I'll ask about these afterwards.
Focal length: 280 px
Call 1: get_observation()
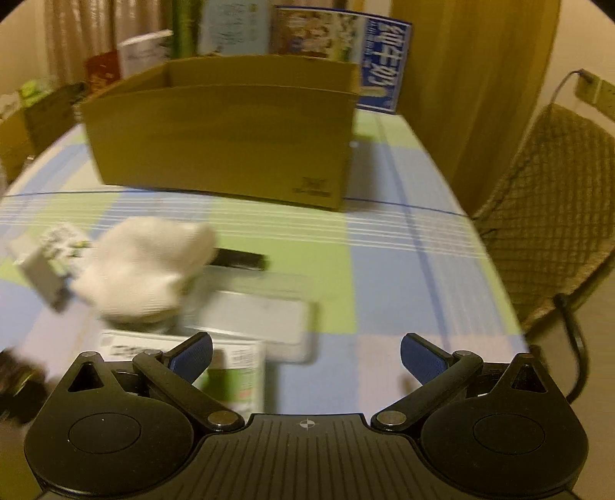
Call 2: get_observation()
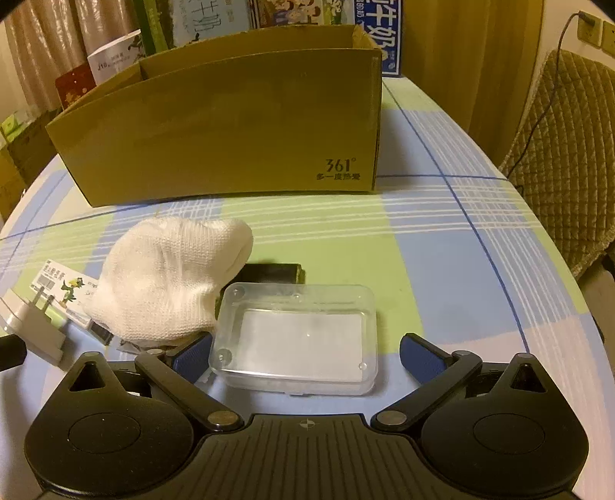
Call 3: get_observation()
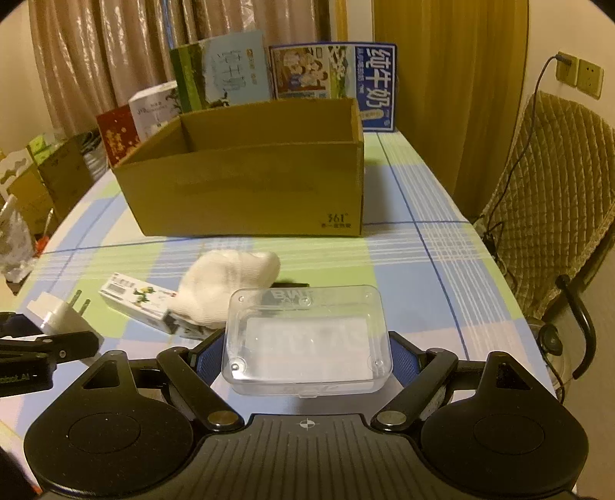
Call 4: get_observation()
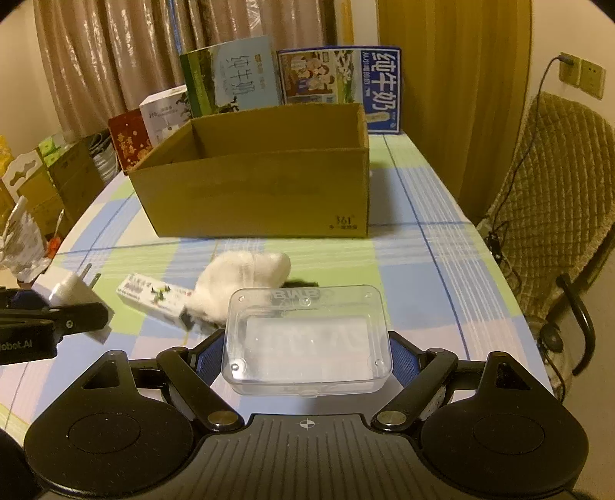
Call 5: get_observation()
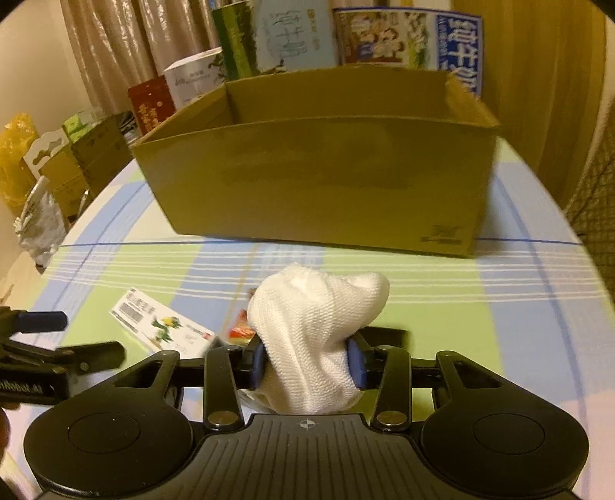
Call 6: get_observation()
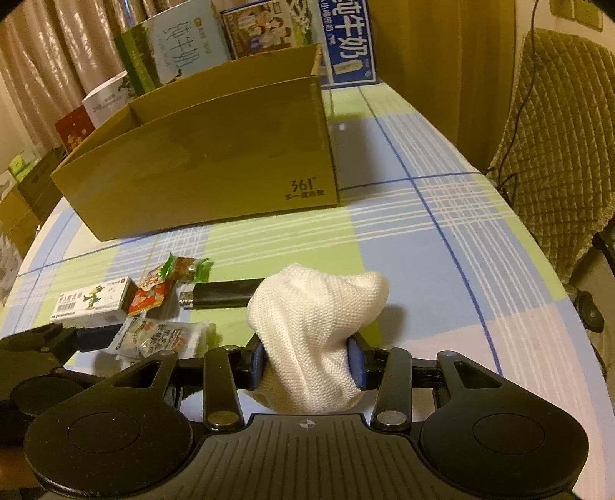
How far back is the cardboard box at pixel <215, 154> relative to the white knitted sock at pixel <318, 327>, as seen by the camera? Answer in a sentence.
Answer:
The cardboard box at pixel <215, 154> sits deeper in the scene than the white knitted sock at pixel <318, 327>, by 11.3 cm.
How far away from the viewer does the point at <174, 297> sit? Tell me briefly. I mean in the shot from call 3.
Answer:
The point at <174, 297> is at a depth of 25.9 cm.
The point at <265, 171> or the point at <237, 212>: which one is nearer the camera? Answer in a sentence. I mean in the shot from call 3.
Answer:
Of the point at <265, 171> and the point at <237, 212>, the one in front from the camera's view is the point at <265, 171>.
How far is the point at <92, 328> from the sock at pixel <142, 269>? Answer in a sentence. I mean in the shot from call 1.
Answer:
The distance from the point at <92, 328> to the sock at pixel <142, 269> is 8.3 cm.
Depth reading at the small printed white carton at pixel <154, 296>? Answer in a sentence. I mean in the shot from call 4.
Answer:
Relative to the camera, the small printed white carton at pixel <154, 296> sits at a depth of 31.2 cm.
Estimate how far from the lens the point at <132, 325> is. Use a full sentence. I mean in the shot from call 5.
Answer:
The distance between the camera and the point at <132, 325> comes out to 21.7 cm.
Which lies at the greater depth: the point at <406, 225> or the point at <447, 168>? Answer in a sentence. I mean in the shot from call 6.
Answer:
In terms of distance to the camera, between the point at <406, 225> and the point at <447, 168> the larger belongs to the point at <447, 168>.
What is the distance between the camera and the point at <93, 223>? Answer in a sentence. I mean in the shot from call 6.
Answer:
The camera is separated from the point at <93, 223> by 30.5 cm.
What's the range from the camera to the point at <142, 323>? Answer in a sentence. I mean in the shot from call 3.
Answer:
The range from the camera to the point at <142, 323> is 29.5 cm.
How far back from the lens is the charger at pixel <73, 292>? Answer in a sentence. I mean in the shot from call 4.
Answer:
The range from the camera to the charger at pixel <73, 292> is 14.5 cm.
